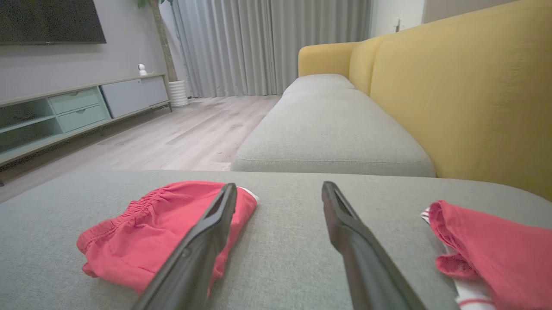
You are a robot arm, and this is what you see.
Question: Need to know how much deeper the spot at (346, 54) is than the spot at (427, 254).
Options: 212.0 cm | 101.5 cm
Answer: 212.0 cm

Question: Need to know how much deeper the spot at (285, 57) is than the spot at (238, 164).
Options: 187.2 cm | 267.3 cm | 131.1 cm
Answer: 267.3 cm

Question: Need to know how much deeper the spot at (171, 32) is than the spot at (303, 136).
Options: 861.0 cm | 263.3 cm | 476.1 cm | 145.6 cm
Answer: 263.3 cm

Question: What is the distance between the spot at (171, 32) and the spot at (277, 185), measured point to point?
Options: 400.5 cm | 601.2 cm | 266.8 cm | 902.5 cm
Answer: 400.5 cm

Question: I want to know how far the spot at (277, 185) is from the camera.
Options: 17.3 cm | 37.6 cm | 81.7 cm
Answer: 37.6 cm

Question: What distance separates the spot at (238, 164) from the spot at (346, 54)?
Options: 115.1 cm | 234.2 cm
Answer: 234.2 cm

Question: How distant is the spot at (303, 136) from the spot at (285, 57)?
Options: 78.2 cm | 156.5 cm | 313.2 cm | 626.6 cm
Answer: 313.2 cm

